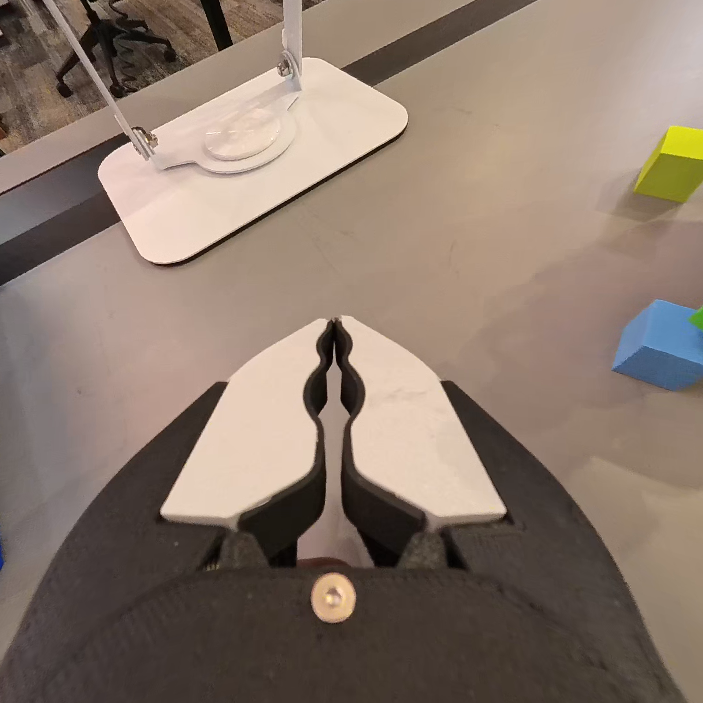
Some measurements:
Tell me which of the point at column 263, row 496 and the point at column 181, row 143 sits nearer to the lens.
the point at column 263, row 496
How far away does the point at column 217, row 447 sit from the point where this was shot, in centimeters?
7 cm
Compared with the point at column 208, row 425, is the point at column 652, row 559 closer to the camera?
no
which one closer to camera, the point at column 279, row 5 or the point at column 239, row 411?
the point at column 239, row 411
In the actual world, the point at column 208, row 425 is how far from the point at column 652, row 559, in centimeters?
17 cm
